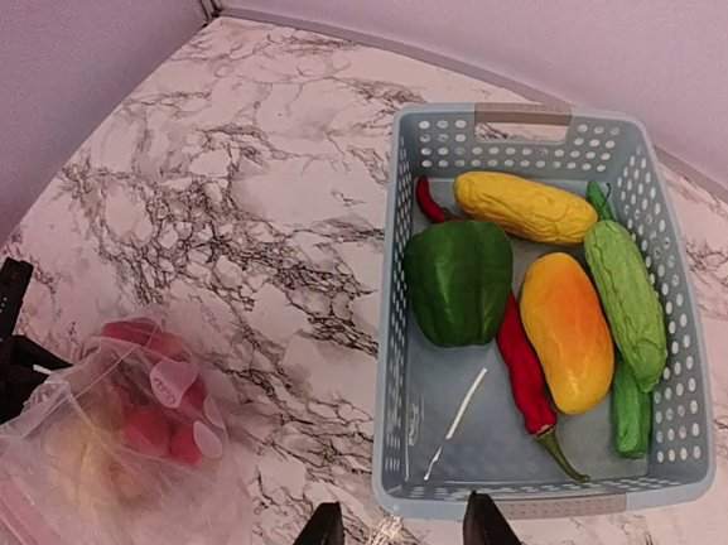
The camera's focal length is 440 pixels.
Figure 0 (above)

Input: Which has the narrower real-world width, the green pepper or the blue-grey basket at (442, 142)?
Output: The green pepper
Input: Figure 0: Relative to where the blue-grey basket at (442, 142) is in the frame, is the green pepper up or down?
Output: Down
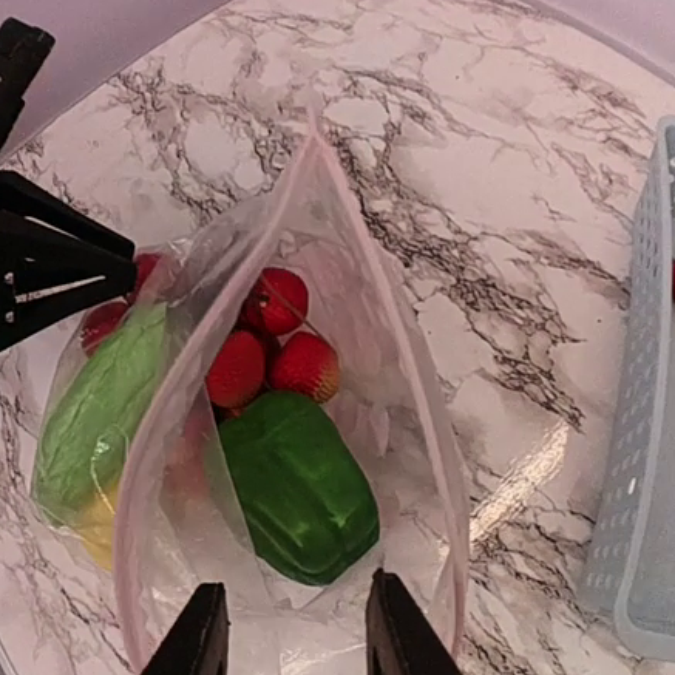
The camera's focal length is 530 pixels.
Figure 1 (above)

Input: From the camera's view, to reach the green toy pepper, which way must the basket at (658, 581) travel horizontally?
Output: Left
